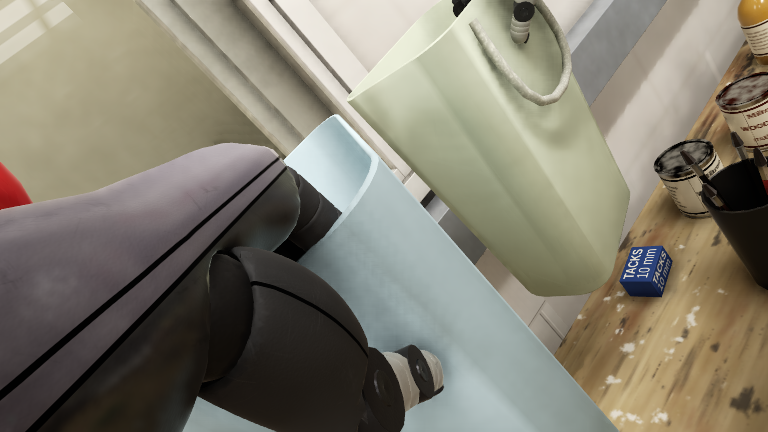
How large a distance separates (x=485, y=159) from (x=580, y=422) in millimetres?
224

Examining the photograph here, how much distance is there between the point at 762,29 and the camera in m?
0.883

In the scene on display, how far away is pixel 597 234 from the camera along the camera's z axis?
44.4 centimetres

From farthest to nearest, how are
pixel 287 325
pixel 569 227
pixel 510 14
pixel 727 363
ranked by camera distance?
1. pixel 727 363
2. pixel 569 227
3. pixel 510 14
4. pixel 287 325

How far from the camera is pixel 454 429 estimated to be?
0.589 ft

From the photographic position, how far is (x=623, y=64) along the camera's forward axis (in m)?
0.984

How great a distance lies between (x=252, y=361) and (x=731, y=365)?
70.2cm

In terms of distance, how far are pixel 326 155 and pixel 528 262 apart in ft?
0.815

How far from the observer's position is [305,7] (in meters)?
0.643

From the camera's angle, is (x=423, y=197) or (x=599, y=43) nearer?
(x=423, y=197)

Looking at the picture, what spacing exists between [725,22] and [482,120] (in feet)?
4.001

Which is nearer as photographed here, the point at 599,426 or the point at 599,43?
the point at 599,426

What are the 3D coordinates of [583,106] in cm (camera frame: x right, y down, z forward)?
(20.7, -11.3, 46.6)

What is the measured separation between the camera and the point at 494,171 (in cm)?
38.5

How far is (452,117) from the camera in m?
0.360

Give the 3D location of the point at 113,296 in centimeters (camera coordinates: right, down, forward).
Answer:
(-3.3, 1.0, 5.5)

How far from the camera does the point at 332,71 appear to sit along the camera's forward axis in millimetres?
671

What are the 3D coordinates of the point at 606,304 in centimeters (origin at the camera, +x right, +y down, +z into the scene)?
(38.1, 15.2, 77.1)

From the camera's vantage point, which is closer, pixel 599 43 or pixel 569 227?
pixel 569 227

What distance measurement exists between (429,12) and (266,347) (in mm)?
508

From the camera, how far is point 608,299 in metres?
0.775

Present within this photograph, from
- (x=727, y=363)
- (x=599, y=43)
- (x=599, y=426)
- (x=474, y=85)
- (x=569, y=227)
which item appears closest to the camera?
(x=599, y=426)

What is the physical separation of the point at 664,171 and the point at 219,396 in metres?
0.847
